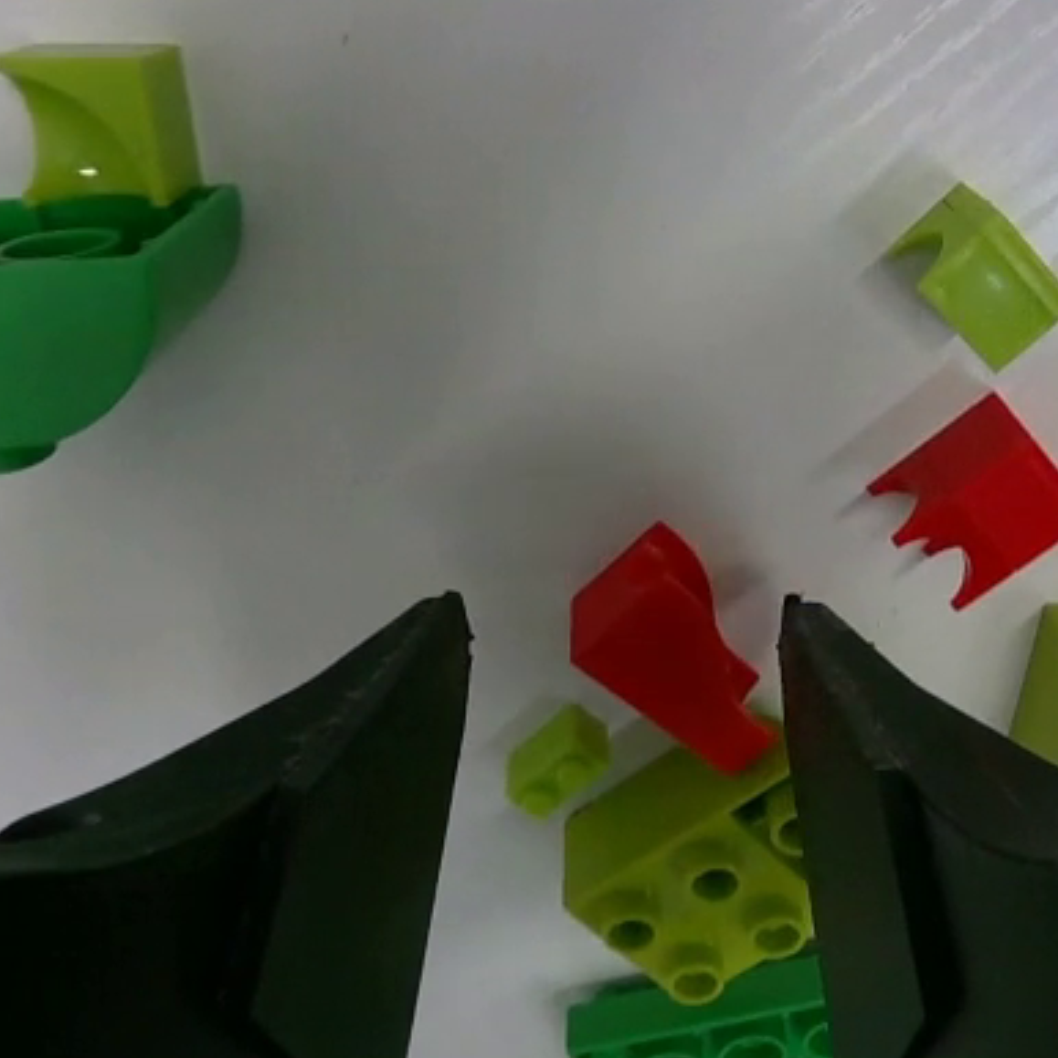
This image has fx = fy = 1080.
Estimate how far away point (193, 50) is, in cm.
12.2
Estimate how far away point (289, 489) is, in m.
0.149
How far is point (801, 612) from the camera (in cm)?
13.5
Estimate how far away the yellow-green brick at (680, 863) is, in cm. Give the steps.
True span ~ 4.1 cm
Edges: (664, 754), (702, 1000)
Apparent span = sqrt((702 - 664)**2 + (1000 - 754)**2) = 249 px
Distance from the camera = focal length * true span / apparent span = 1080 * 4.1 / 249 = 17.8 cm
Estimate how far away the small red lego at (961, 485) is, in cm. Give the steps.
True span ~ 2.1 cm
Edges: (929, 442), (1020, 565)
Apparent span = sqrt((1020 - 929)**2 + (565 - 442)**2) = 153 px
Distance from the camera = focal length * true span / apparent span = 1080 * 2.1 / 153 = 14.8 cm
